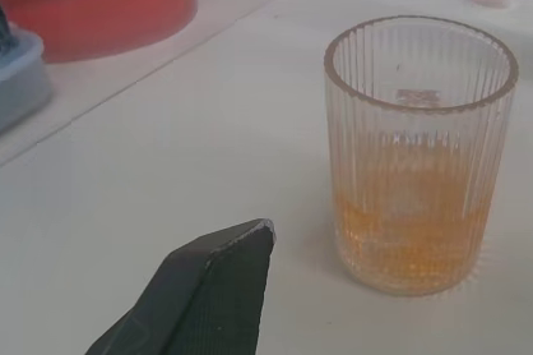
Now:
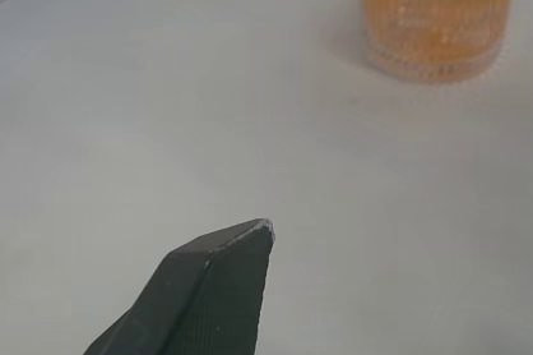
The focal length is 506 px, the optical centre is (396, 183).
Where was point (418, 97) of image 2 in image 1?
[397, 318]
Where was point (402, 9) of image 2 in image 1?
[379, 232]
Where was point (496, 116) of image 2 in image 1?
[480, 341]
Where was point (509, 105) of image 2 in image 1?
[492, 325]
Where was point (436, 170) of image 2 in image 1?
out of view
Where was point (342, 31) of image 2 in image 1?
[313, 234]
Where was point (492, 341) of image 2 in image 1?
out of view
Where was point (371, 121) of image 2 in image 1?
[349, 353]
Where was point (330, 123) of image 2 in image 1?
out of view
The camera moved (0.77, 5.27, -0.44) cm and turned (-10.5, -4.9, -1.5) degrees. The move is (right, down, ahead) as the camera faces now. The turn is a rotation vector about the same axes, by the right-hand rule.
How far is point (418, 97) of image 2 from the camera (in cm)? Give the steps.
In image 1: (397, 318)
Lens distortion: small
With the camera's turn undone = (397, 318) rotated by (10.5, 4.9, 1.5) degrees = (438, 223)
Disparity in y = 223 − 97 = 126 px
Pixels from centre = 223 − 183 = 40 px
Depth = (focal length × move down − pixels from centre × move ahead) / disparity = (506 × 5.27 − 40 × (-0.44)) / 126 = (2666.62 − (-17.6)) / 126 = 2684.22 / 126 = 21.3 cm
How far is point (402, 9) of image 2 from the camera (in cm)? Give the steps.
In image 1: (379, 232)
Lens distortion: small
With the camera's turn undone = (379, 232) rotated by (10.5, 4.9, 1.5) degrees = (422, 139)
Disparity in y = 139 − 9 = 130 px
Pixels from centre = 139 − 183 = -44 px
Depth = (focal length × move down − pixels from centre × move ahead) / disparity = (506 × 5.27 − (-44) × (-0.44)) / 130 = (2666.62 − 19.36) / 130 = 2647.26 / 130 = 20.4 cm
